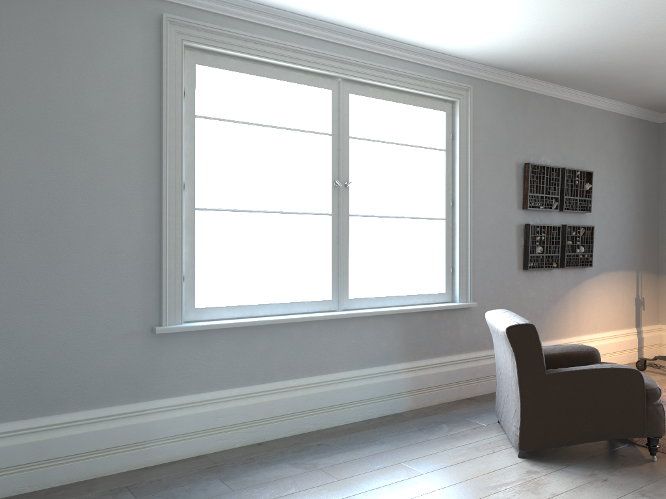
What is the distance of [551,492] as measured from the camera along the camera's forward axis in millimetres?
2892

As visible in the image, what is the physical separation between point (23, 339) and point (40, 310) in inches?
6.4

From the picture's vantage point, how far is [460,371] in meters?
4.65

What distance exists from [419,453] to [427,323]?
127 cm

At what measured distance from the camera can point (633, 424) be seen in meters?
3.25

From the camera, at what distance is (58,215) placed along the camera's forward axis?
9.84 ft

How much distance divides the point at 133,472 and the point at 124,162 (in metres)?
1.70

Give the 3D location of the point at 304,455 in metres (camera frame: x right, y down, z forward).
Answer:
(-0.17, 1.24, 3.39)

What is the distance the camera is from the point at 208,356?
3469 mm

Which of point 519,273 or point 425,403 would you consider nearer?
point 425,403

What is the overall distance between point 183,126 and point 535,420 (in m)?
2.68

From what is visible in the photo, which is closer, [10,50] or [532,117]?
[10,50]

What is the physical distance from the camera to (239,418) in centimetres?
354

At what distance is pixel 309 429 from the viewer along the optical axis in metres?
3.83

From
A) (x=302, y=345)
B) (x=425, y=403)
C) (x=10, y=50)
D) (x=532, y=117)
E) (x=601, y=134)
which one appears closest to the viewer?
(x=10, y=50)

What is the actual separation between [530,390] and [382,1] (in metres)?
2.49

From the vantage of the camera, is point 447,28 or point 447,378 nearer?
point 447,28

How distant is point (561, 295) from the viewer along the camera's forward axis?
18.1 feet

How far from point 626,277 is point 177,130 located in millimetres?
5042

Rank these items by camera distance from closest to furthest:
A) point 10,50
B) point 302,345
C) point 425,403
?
point 10,50 < point 302,345 < point 425,403

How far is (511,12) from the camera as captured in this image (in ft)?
12.1

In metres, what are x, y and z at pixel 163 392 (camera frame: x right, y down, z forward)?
(-0.97, 0.84, 3.31)

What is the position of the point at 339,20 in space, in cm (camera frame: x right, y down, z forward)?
(4, -150, 383)
